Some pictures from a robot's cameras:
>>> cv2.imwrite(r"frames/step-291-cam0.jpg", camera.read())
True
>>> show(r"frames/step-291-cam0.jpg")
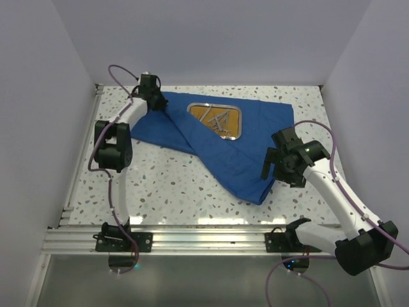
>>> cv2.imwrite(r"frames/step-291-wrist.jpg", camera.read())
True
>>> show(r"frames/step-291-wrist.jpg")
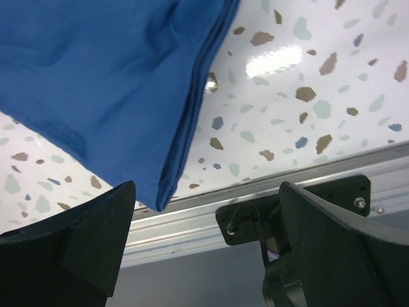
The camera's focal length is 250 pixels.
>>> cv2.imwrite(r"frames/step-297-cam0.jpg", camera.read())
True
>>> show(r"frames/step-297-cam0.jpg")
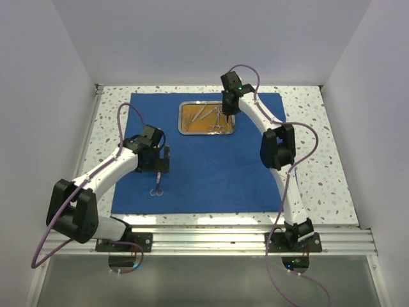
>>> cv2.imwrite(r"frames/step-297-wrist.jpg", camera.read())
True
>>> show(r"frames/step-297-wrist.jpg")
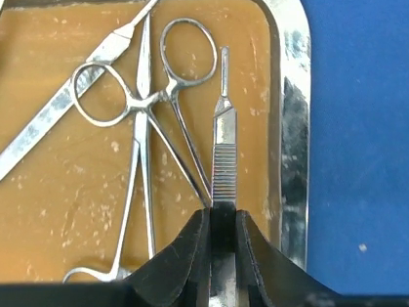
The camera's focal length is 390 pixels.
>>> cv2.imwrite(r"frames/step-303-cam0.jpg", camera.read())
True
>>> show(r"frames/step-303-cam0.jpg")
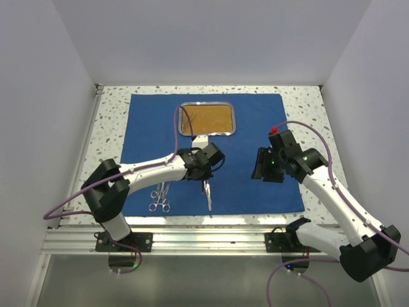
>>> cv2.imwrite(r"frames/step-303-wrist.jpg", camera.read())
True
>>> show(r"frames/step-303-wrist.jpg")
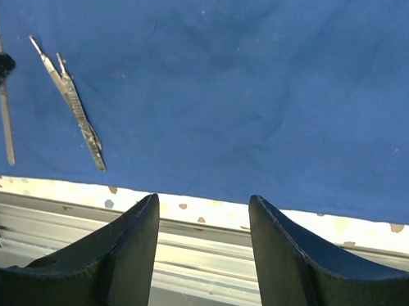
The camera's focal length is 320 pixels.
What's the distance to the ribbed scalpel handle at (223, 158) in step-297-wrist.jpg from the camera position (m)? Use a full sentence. The depth of the ribbed scalpel handle at (223, 158) in step-297-wrist.jpg is 0.136 m.
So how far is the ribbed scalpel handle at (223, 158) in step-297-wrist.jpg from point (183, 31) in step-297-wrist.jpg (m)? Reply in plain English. Straight-line distance, the ribbed scalpel handle at (223, 158) in step-297-wrist.jpg to point (183, 31) in step-297-wrist.jpg: 0.065 m.
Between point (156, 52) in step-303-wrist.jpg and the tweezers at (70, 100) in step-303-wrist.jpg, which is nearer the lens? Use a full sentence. Comparing the tweezers at (70, 100) in step-303-wrist.jpg and point (156, 52) in step-303-wrist.jpg, the smaller distance from the camera belongs to point (156, 52) in step-303-wrist.jpg.
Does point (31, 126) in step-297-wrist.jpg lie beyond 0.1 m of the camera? Yes.
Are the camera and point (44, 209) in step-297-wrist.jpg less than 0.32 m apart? Yes.
